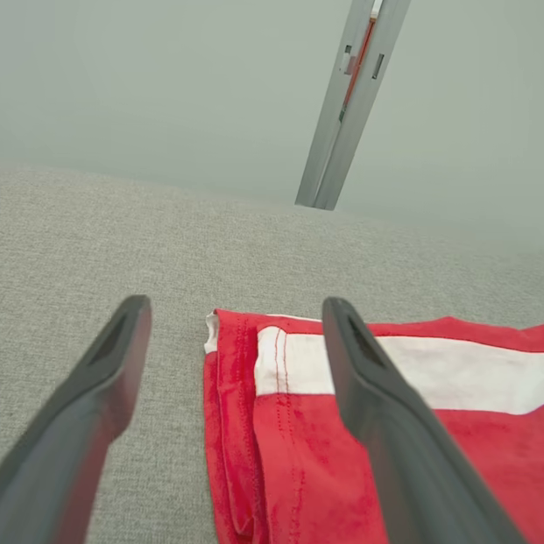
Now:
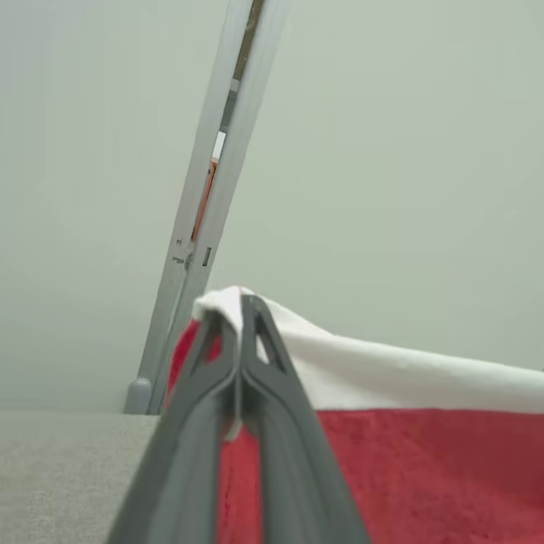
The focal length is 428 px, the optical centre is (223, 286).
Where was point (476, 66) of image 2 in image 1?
out of view
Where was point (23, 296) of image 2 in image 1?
[192, 108]
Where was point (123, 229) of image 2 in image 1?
[292, 30]
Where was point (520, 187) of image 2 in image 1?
out of view
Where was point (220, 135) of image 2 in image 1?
out of view
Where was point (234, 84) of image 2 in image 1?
out of view
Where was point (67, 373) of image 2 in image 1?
[229, 192]
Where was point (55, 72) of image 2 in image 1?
out of view
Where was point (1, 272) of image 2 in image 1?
[174, 80]
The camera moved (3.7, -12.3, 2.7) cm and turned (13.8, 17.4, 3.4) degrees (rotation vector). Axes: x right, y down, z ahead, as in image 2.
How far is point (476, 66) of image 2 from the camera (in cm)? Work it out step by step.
Same point in image 1: out of view, so can't triangulate
Depth ≈ 72.4 cm
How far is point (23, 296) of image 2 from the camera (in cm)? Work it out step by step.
Same point in image 1: (192, 108)
Lens distortion: small
Without the rotation = (192, 108) rotated by (-13.8, -17.4, -3.4) degrees = (53, 218)
Shift in y = 218 − 296 = -78 px
Pixels from centre = 218 − 286 = -68 px
Depth = (focal length × move down − pixels from centre × move ahead) ÷ shift = (428 × (-12.3) − (-68) × 2.7) ÷ (-78) = (-5264.4 − (-183.6)) ÷ (-78) = -5080.8 ÷ (-78) = 65.1 cm
